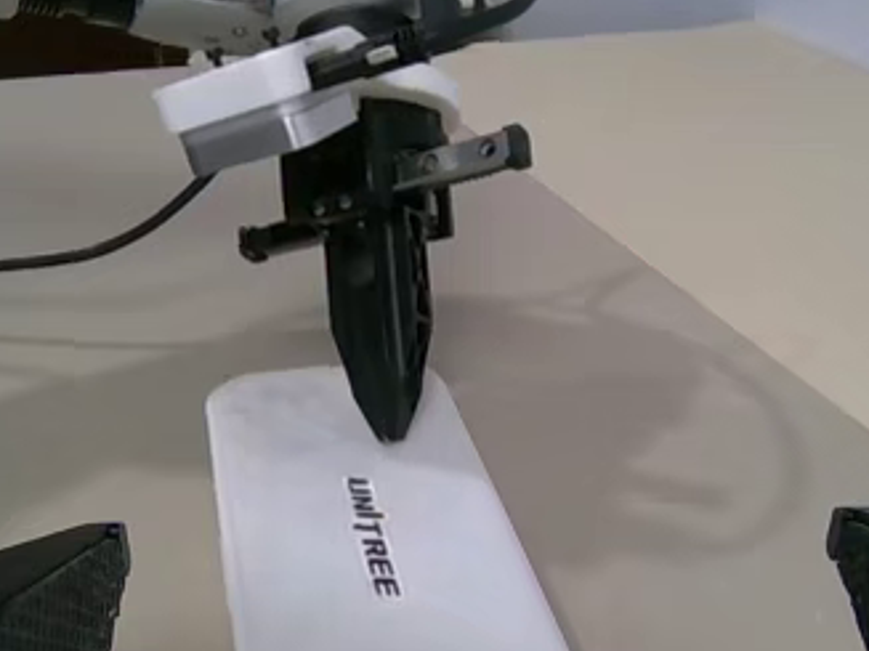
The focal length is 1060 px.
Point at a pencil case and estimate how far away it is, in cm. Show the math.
Position in the image: (415, 641)
Edge pixels: (234, 643), (547, 596)
Size in the image = √((547 − 234)² + (643 − 596)²) = 317 px
Real size ≈ 8.1 cm
Distance = focal length × real size / size in the image = 1060 × 8.1 / 317 = 27.1 cm
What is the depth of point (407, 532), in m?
0.298
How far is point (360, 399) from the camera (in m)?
0.337
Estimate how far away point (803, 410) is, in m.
0.411
